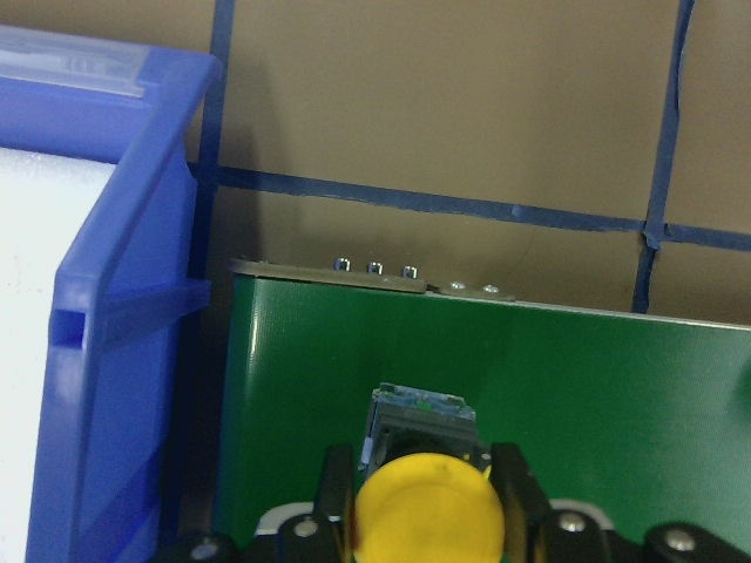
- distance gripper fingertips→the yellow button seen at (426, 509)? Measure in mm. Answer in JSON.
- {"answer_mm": 23}
